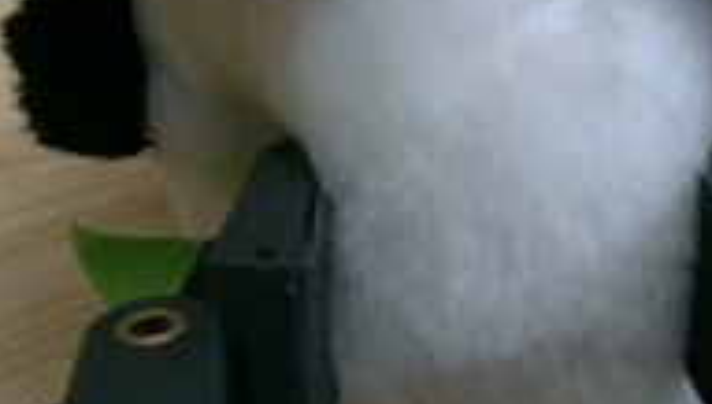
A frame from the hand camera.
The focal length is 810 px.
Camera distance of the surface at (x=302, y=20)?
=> 9.8 centimetres.
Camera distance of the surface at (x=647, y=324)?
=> 8.2 centimetres.
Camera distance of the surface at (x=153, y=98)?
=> 12.9 centimetres.
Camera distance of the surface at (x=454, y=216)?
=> 9.3 centimetres.
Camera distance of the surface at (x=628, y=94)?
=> 9.2 centimetres.
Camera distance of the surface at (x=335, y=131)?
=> 9.6 centimetres.
